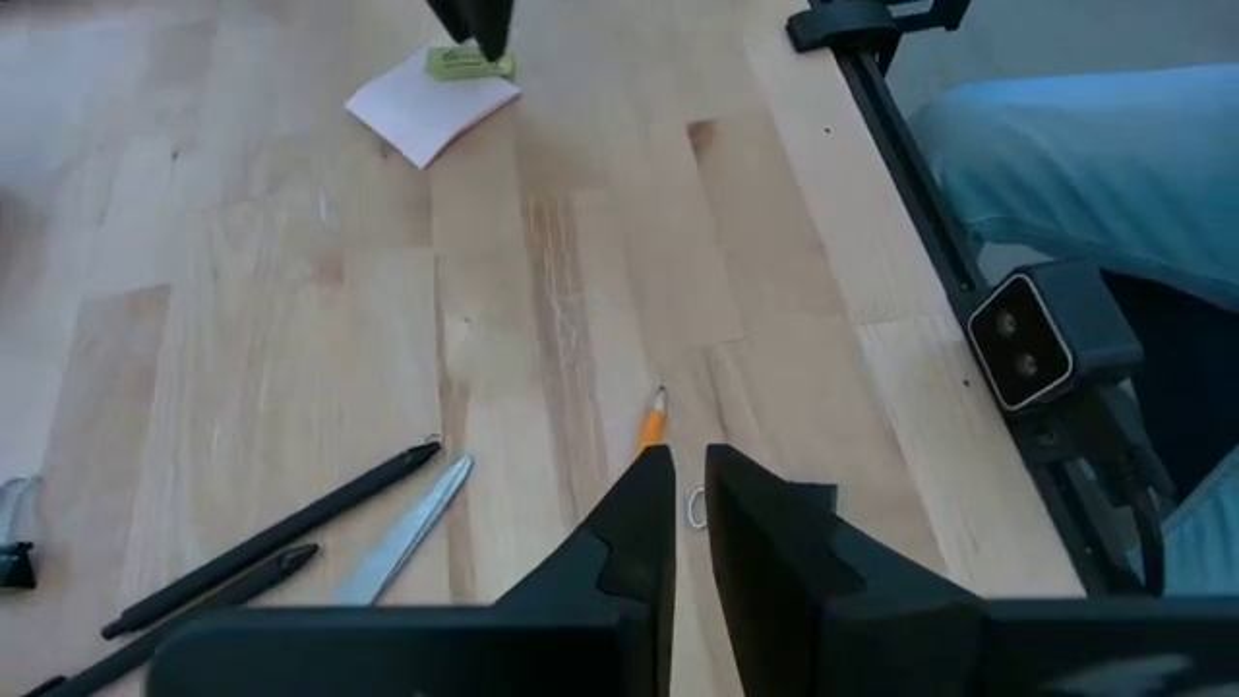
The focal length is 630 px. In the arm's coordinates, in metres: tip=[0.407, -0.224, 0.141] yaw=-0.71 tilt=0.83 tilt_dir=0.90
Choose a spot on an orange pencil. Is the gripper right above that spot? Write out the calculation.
Orange pencil: at (655, 419)
Spot straight below the gripper: (672, 581)
Offset right in the image ≈ -0.004 m
Offset up in the image ≈ 0.063 m
Image right, in the arm's axes = (cos(yaw), sin(yaw)) = (cos(-0.71), sin(-0.71)) = (0.758, -0.652)
Image up, in the arm's axes = (-sin(yaw), cos(yaw)) = (0.652, 0.758)
Move = offset right · image right + offset up · image up = -0.004 · (0.758, -0.652) + 0.063 · (0.652, 0.758) = (0.038, 0.050) m
Goal = tip + move = (0.407, -0.224) + (0.038, 0.050) = (0.445, -0.174) m
Length of the move = √(0.038² + 0.050²) = 0.063 m
Lined up (within 0.02 m)? 0.063 ≥ 0.02, so no
